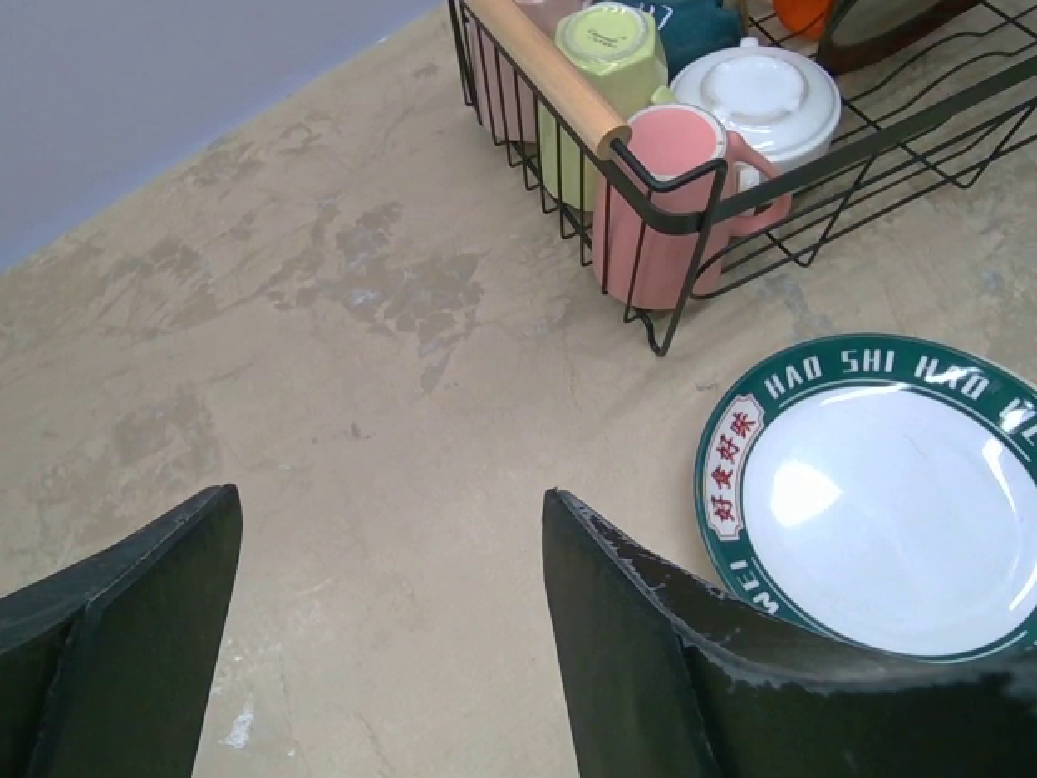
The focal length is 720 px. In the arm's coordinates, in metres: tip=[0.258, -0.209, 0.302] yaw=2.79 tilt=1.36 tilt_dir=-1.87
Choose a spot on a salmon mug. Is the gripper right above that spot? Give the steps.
Salmon mug: pixel (682, 137)
Going straight down, the gripper lands at: (520, 683)
Error right in the image ≈ 0.114 m
Error up in the image ≈ 0.252 m
Image right, in the arm's axes = (cos(yaw), sin(yaw)) = (cos(2.79), sin(2.79)) = (-0.939, 0.344)
Image up, in the arm's axes = (-sin(yaw), cos(yaw)) = (-0.344, -0.939)
Move = error right * image right + error up * image up = 0.114 * (-0.939, 0.344) + 0.252 * (-0.344, -0.939) = (-0.194, -0.197) m
Goal = tip + move = (0.258, -0.209) + (-0.194, -0.197) = (0.064, -0.406) m
Length of the move = sqrt((-0.194)^2 + (-0.197)^2) = 0.276 m
Lined up (within 0.02 m)? 0.276 >= 0.02, so no
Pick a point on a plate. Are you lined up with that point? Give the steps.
Plate: pixel (906, 496)
Going straight down, the gripper lands at: (520, 683)
Error right in the image ≈ 0.216 m
Error up in the image ≈ 0.087 m
Image right, in the arm's axes = (cos(yaw), sin(yaw)) = (cos(2.79), sin(2.79)) = (-0.939, 0.344)
Image up, in the arm's axes = (-sin(yaw), cos(yaw)) = (-0.344, -0.939)
Move = error right * image right + error up * image up = 0.216 * (-0.939, 0.344) + 0.087 * (-0.344, -0.939) = (-0.233, -0.007) m
Goal = tip + move = (0.258, -0.209) + (-0.233, -0.007) = (0.025, -0.216) m
Length of the move = sqrt((-0.233)^2 + (-0.007)^2) = 0.233 m
Lined up (within 0.02 m)? 0.233 >= 0.02, so no
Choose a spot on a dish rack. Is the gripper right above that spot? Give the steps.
Dish rack: pixel (946, 112)
Going straight down, the gripper lands at: (520, 683)
Error right in the image ≈ 0.233 m
Error up in the image ≈ 0.230 m
Image right, in the arm's axes = (cos(yaw), sin(yaw)) = (cos(2.79), sin(2.79)) = (-0.939, 0.344)
Image up, in the arm's axes = (-sin(yaw), cos(yaw)) = (-0.344, -0.939)
Move = error right * image right + error up * image up = 0.233 * (-0.939, 0.344) + 0.230 * (-0.344, -0.939) = (-0.298, -0.136) m
Goal = tip + move = (0.258, -0.209) + (-0.298, -0.136) = (-0.040, -0.345) m
Length of the move = sqrt((-0.298)^2 + (-0.136)^2) = 0.328 m
Lined up (within 0.02 m)? 0.328 >= 0.02, so no
